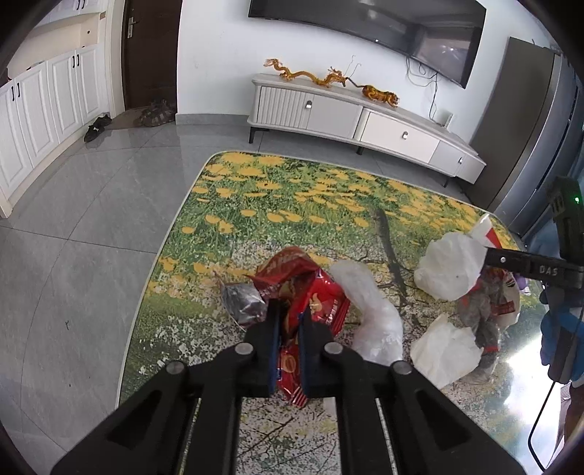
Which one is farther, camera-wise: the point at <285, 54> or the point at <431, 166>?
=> the point at <431, 166>
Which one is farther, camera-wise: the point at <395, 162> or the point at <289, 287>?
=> the point at <395, 162>
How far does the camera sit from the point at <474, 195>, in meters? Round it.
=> 1.4 m
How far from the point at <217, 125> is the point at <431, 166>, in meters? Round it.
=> 1.6 m
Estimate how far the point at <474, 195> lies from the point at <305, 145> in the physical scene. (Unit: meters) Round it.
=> 1.5 m
